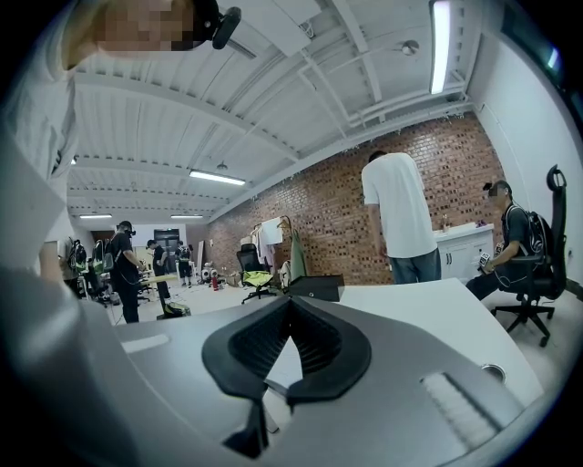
<question>Estimate the distance between the camera and the spot at pixel (280, 136).
a) 3 ft
b) 1 ft
c) 7 ft
d) 2 ft</question>
<answer>c</answer>
<question>Can you tell how far the spot at pixel (286, 209) is from the camera?
a) 10 ft
b) 14 ft</question>
<answer>a</answer>
<question>What's the distance to the spot at pixel (313, 228) from the camera position?
a) 5 ft
b) 8 ft
c) 25 ft
d) 14 ft</question>
<answer>b</answer>
<question>depth from camera for the spot at pixel (230, 112)
a) 8 ft
b) 12 ft
c) 20 ft
d) 5 ft</question>
<answer>d</answer>
